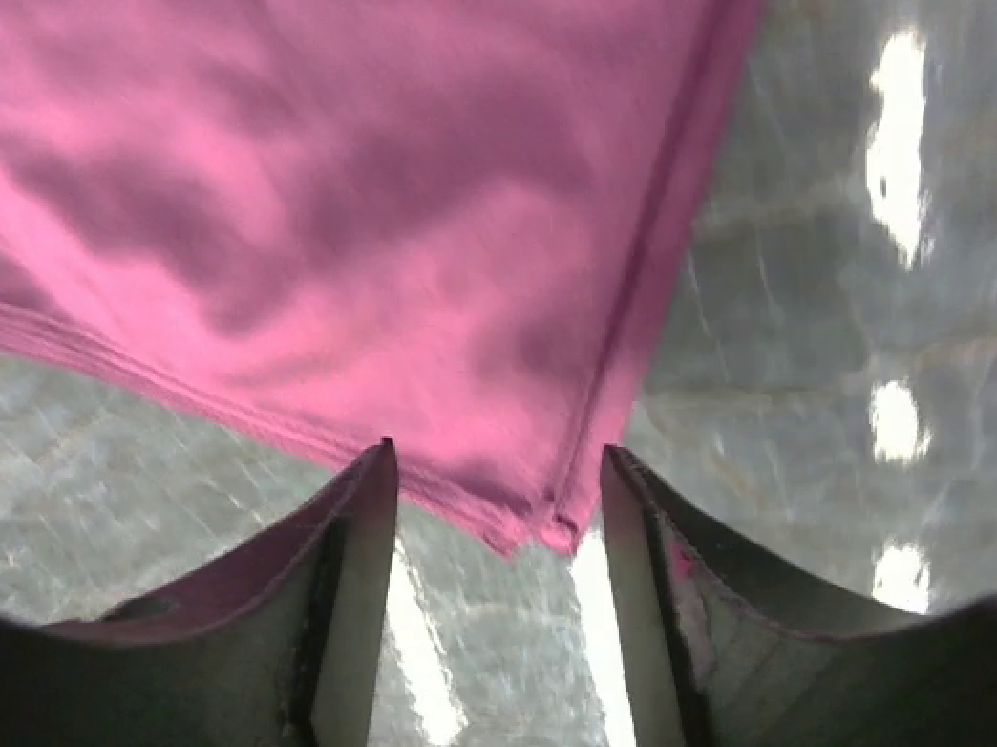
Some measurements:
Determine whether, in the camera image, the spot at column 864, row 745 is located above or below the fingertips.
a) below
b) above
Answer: a) below
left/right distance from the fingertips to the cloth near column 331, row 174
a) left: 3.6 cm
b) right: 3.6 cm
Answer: a) left: 3.6 cm
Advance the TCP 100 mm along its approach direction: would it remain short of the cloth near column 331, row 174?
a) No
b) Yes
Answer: a) No
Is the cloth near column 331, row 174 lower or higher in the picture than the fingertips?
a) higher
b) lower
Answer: a) higher
